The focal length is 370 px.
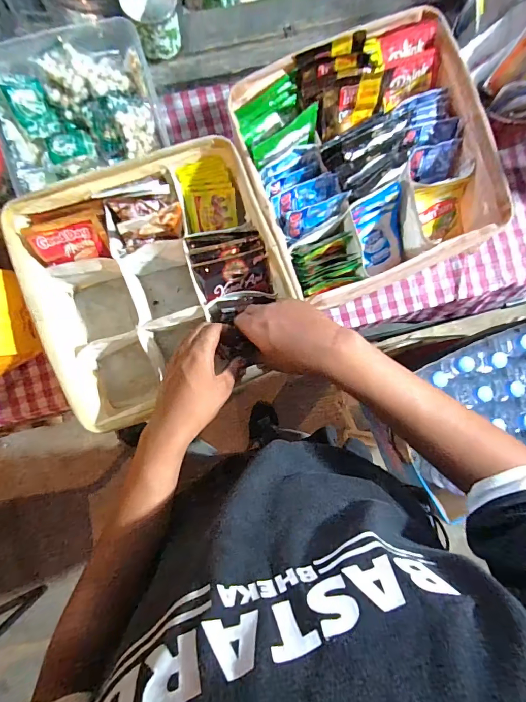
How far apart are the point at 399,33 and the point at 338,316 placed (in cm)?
34.3

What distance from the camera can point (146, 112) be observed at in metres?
0.498

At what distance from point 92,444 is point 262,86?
123.9 centimetres

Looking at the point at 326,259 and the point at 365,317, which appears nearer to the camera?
the point at 326,259

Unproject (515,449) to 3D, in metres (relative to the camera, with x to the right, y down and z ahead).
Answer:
(0.230, 0.090, 0.336)

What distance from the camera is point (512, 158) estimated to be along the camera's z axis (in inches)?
21.45

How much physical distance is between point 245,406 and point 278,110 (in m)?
1.011

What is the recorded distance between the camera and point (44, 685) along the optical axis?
293mm

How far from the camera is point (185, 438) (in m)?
0.369

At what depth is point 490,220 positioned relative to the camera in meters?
0.454

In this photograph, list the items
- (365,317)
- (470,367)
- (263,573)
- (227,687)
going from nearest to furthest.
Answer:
(227,687) < (263,573) < (365,317) < (470,367)

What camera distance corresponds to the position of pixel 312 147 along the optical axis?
457 mm

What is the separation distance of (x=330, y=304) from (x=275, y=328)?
102 mm

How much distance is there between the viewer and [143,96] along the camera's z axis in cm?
48.6

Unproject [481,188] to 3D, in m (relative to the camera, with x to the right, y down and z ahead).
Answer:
(0.264, -0.197, 0.451)

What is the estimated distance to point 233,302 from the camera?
0.462 metres

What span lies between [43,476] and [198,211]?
1190 mm

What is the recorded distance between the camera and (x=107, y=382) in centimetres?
51.8

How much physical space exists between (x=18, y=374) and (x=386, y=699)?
544 mm

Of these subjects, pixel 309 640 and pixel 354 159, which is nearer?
pixel 309 640

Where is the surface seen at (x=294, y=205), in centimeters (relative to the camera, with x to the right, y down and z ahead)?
(3.9, -17.9, 45.9)

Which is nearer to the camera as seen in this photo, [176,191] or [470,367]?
[176,191]

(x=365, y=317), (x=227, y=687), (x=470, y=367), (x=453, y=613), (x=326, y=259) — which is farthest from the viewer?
(x=470, y=367)
